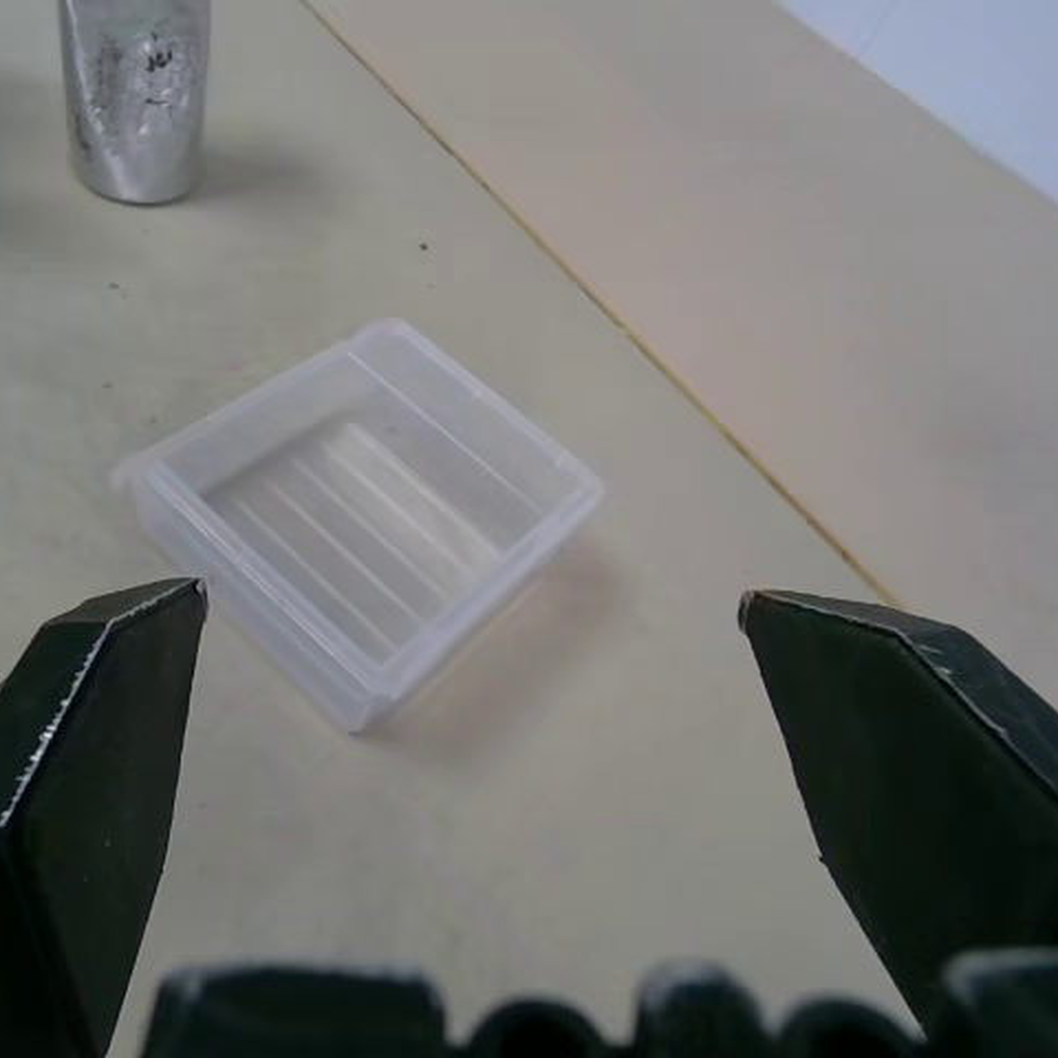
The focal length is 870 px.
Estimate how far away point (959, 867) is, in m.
0.067
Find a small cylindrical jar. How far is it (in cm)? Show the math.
Pixel: (133, 54)
Opposite edges: (67, 102), (203, 102)
Apparent size = 203 − 67 = 136 px
Real size ≈ 4.8 cm
Depth = focal length × real size / apparent size = 870 × 4.8 / 136 = 30.7 cm
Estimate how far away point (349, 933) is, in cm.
19.7
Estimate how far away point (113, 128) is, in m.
0.311
